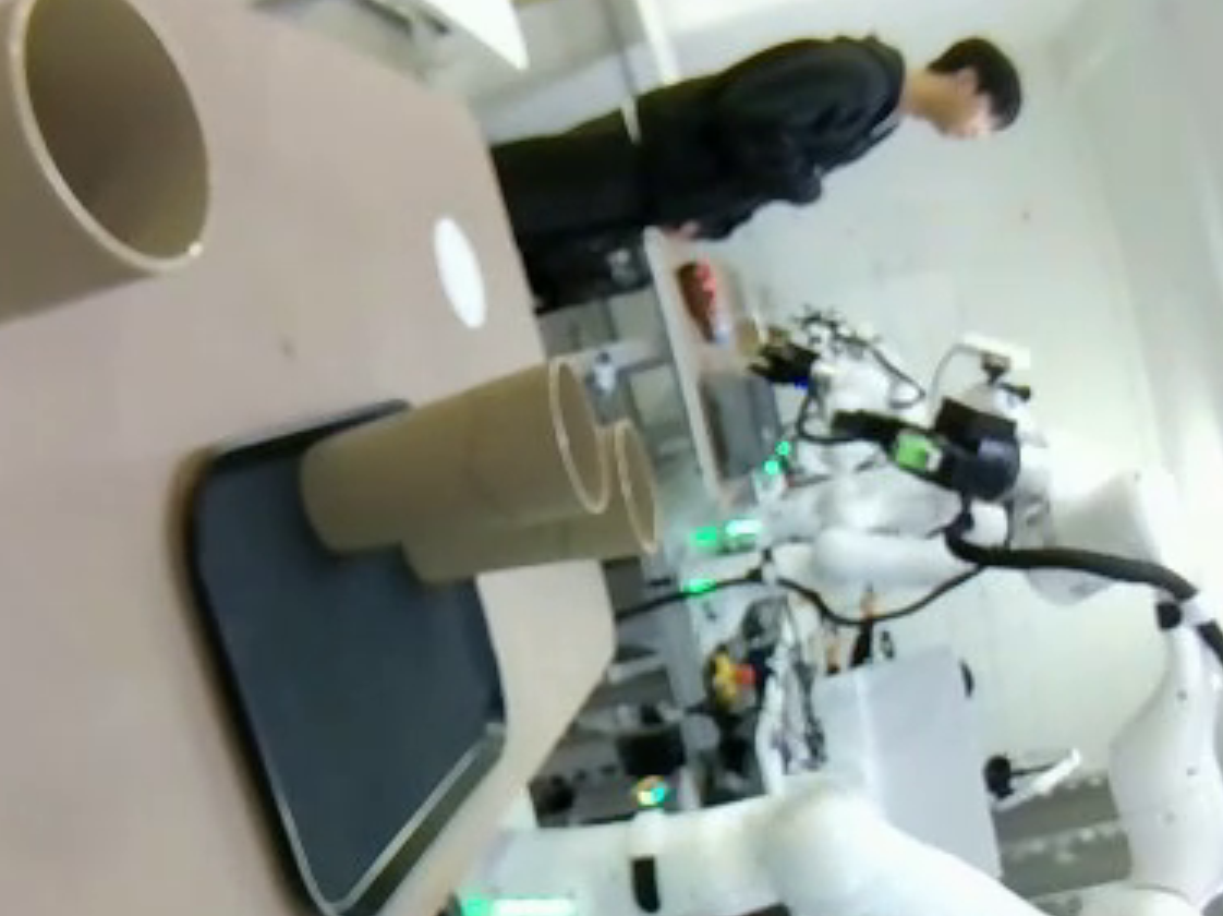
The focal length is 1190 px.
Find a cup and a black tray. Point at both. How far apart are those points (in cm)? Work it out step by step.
Cup: at (24, 175), depth ≈ 24.3 cm
Black tray: at (358, 669), depth ≈ 69.1 cm
Offset across the image ≈ 12.6 cm
Depth offset = 69.1 − 24.3 = 44.8 cm
Total distance = √(offset across the image² + depth offset²) = √(12.6² + 44.8²) = 46.5 cm
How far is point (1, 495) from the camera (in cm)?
43.4
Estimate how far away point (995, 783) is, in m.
3.42
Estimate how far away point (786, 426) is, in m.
2.70
